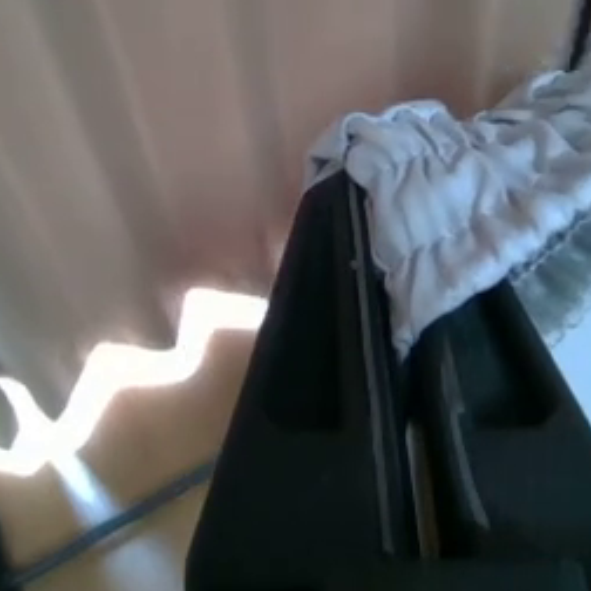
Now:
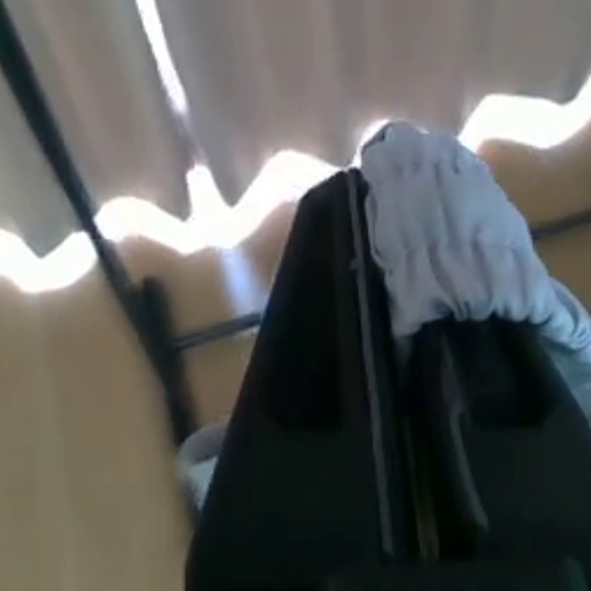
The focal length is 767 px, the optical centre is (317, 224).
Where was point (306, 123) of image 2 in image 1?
[118, 312]
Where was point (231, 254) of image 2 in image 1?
[68, 465]
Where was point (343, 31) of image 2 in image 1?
[135, 230]
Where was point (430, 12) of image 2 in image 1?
[220, 193]
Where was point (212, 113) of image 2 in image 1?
[14, 333]
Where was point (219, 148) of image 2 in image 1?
[30, 364]
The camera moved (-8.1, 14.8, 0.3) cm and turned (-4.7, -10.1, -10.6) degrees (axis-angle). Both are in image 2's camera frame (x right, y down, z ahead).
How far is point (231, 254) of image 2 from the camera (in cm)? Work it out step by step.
In image 1: (68, 465)
Lens distortion: small
Corrected for the turn = (68, 465) rotated by (4.7, 10.1, 10.6) degrees = (182, 354)
Parallax in y = 354 - 254 = 100 px
Pixels from centre = 354 - 224 = 130 px
Depth = (focal length · move down - pixels from centre · move ahead) / parallax = (767 · 14.8 - 130 · 0.3) / 100 = (11351.6 - 39) / 100 = 11312.6 / 100 = 113.1 cm
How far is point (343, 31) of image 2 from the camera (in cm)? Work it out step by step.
In image 1: (135, 230)
Lens distortion: small
Corrected for the turn = (135, 230) rotated by (4.7, 10.1, 10.6) degrees = (280, 147)
Parallax in y = 147 - 31 = 116 px
Pixels from centre = 147 - 224 = -77 px
Depth = (focal length · move down - pixels from centre · move ahead) / parallax = (767 · 14.8 - (-77) · 0.3) / 116 = (11351.6 - (-23.1)) / 116 = 11374.7 / 116 = 98.1 cm
